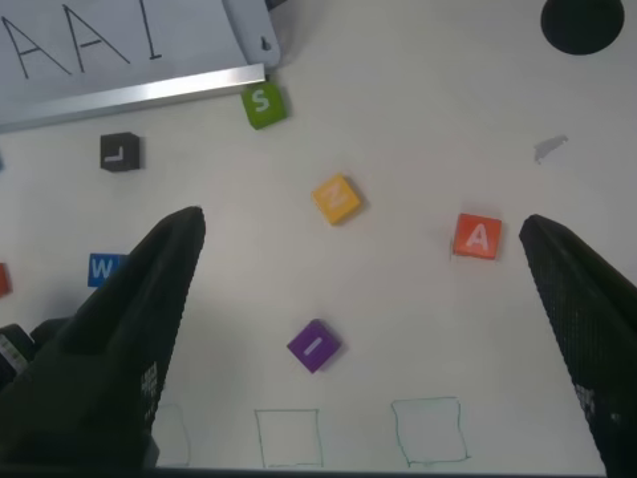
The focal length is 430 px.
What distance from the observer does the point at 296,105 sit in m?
0.365

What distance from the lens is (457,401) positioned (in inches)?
12.59

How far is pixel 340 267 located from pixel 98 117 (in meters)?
0.264

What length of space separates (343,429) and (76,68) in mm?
368

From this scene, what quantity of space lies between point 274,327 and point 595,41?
0.334m

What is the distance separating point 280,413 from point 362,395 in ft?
0.225

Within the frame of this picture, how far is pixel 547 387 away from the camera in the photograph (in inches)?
12.13

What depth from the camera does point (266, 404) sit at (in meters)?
0.348

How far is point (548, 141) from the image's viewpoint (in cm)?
32.4

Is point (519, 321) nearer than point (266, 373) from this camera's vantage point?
Yes

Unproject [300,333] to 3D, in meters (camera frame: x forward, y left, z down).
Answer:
(0.332, 0.014, 0.073)

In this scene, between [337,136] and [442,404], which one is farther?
[337,136]

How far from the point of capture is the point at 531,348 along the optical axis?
31.3cm

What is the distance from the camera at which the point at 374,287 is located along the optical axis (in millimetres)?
340

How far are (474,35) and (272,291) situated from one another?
0.263m

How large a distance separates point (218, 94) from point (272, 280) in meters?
0.168

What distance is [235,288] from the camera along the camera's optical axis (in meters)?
0.362

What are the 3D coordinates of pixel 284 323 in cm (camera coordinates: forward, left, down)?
(35.1, 2.7, 6.9)

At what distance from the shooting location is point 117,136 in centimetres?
37.8

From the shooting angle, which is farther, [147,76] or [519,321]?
[147,76]

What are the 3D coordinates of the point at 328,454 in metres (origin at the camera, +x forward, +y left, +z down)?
(0.335, -0.008, 0.169)
